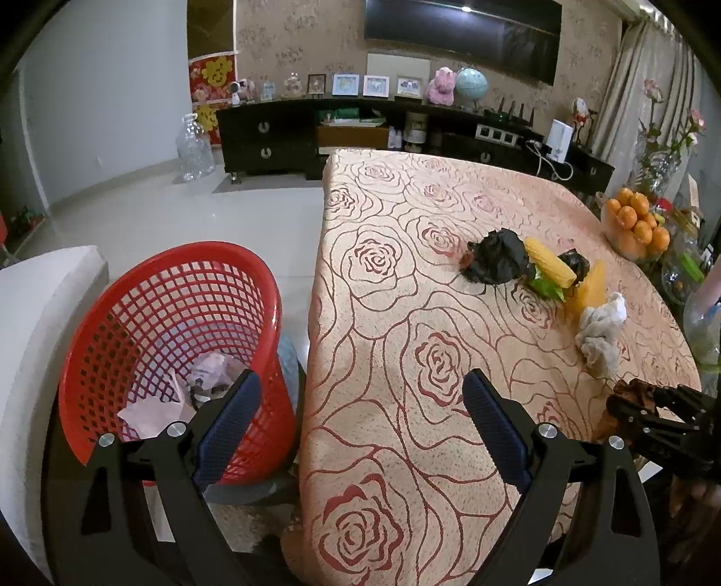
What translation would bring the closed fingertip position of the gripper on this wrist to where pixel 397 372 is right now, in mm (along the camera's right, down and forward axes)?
(30, 23, 87)

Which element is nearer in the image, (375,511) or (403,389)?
(375,511)

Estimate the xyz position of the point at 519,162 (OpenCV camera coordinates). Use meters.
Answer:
(0.844, -0.730, 1.177)

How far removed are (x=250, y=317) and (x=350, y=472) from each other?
0.515 ft

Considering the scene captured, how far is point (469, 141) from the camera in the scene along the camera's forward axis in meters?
1.127

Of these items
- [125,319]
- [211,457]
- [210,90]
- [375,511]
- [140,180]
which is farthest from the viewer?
[140,180]

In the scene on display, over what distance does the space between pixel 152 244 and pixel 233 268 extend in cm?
114.0

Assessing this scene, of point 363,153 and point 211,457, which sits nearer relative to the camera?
point 211,457

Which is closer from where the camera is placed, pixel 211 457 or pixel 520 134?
pixel 211 457

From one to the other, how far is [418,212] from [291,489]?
1.317ft

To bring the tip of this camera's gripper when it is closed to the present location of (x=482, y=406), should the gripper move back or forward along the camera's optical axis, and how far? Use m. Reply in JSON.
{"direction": "back", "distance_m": 0.037}

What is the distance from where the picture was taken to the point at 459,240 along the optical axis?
1.148 feet

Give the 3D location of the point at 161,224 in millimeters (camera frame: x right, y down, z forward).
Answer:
(-981, -373, 1077)

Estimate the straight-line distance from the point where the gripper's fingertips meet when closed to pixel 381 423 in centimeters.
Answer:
8.1

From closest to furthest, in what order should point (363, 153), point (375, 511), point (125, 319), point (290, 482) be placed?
1. point (375, 511)
2. point (125, 319)
3. point (290, 482)
4. point (363, 153)

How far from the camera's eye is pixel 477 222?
38.8 cm

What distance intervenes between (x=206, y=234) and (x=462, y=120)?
4.294 ft

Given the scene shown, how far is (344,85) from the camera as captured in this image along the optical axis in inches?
40.99

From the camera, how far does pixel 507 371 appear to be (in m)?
0.221

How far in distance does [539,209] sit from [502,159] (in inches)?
38.14

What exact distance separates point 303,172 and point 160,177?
1.171 meters

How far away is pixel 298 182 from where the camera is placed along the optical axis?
1318 millimetres

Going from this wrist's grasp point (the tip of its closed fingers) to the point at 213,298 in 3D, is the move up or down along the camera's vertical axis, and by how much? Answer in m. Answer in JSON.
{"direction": "up", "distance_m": 0.036}

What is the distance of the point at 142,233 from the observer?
3.382ft

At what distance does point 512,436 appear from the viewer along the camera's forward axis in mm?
69

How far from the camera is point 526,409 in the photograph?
19.5 centimetres

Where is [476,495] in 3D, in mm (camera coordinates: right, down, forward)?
(82, 138, 149)
